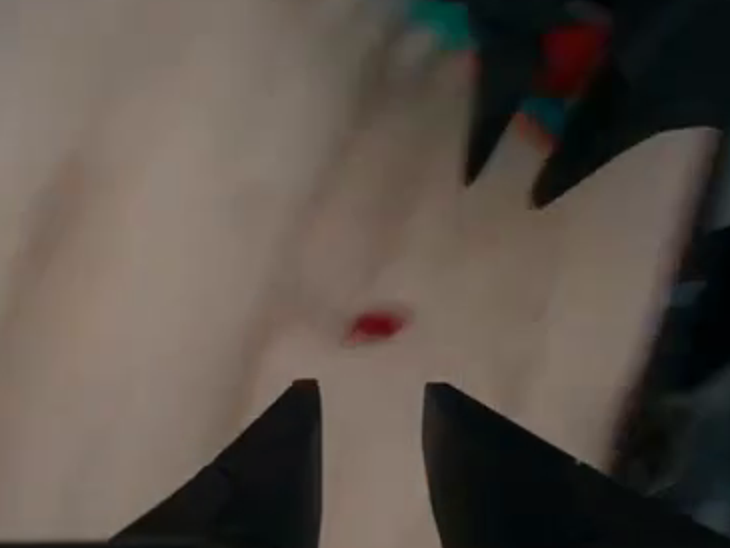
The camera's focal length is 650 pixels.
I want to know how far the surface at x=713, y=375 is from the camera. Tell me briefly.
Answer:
Seen from the camera, the surface at x=713, y=375 lies at a depth of 15.0 inches.
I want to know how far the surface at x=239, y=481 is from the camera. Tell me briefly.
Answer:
Seen from the camera, the surface at x=239, y=481 lies at a depth of 2.7 inches.
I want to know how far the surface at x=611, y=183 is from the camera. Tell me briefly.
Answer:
Seen from the camera, the surface at x=611, y=183 lies at a depth of 15.4 inches.
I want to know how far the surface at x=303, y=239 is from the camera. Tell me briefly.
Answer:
Seen from the camera, the surface at x=303, y=239 lies at a depth of 13.9 inches.
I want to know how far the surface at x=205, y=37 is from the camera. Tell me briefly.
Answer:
Seen from the camera, the surface at x=205, y=37 lies at a depth of 14.2 inches.
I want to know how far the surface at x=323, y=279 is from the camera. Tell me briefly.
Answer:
Seen from the camera, the surface at x=323, y=279 lies at a depth of 13.9 inches.
